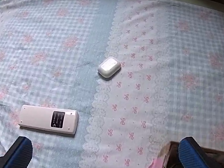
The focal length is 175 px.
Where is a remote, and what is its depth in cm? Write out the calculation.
Pixel: (49, 120)
Opposite edges: (46, 132), (49, 107)
Size in the image = √((49 − 46)² + (132 − 107)²) = 25 px
Actual size ≈ 6.0 cm
Depth = focal length × actual size ÷ size in the image = 175 × 6.0 ÷ 25 = 42.0 cm
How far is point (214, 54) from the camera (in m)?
0.446
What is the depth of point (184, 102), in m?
0.397
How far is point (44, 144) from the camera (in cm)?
38.8
